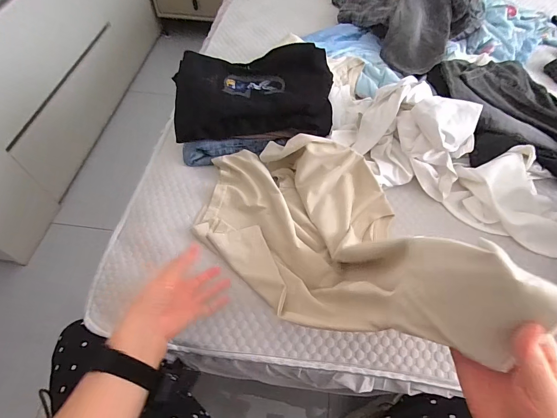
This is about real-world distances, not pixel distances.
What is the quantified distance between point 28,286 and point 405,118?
1461 millimetres

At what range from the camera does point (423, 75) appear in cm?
83.2

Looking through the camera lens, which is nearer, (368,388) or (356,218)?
(368,388)

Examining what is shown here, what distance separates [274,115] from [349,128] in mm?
162

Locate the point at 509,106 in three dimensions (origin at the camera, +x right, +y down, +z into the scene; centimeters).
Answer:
(52.4, -23.3, 72.1)

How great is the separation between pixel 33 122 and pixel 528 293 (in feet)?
4.456

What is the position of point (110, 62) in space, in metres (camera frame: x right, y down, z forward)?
(-0.762, -0.662, 1.436)

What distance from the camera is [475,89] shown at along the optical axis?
2.441 feet

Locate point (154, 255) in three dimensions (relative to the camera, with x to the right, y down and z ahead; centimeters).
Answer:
(-22.6, 8.5, 57.7)

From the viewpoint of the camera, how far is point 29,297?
1273 millimetres

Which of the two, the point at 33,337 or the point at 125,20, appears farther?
the point at 125,20

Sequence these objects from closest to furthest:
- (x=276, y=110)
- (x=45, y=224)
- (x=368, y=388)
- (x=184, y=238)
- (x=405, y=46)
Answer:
1. (x=368, y=388)
2. (x=184, y=238)
3. (x=276, y=110)
4. (x=405, y=46)
5. (x=45, y=224)

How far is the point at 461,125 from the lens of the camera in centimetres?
56.9

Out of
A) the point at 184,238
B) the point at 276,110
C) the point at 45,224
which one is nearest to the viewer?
the point at 184,238

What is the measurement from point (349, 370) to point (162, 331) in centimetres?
29.2

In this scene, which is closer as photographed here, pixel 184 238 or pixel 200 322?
pixel 200 322

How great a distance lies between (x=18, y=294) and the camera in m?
1.235

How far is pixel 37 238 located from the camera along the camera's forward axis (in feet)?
3.920

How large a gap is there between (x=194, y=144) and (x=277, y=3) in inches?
29.26

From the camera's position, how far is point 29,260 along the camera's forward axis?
3.909ft

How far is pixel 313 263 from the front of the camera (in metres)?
0.529

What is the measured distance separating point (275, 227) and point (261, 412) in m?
1.571

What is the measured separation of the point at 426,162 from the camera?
634 millimetres
